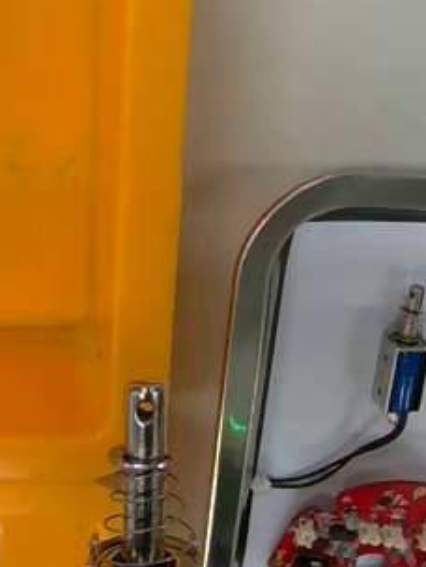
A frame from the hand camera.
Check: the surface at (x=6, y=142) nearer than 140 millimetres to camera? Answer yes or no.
No
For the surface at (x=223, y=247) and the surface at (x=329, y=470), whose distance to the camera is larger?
The surface at (x=329, y=470)
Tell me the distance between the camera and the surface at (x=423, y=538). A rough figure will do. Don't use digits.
Three hundred twenty-one millimetres
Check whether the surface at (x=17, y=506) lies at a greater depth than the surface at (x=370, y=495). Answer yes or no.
No
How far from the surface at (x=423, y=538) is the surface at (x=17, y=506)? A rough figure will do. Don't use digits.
One hundred eighty-five millimetres
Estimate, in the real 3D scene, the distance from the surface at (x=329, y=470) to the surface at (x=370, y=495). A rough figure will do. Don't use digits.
Nineteen millimetres
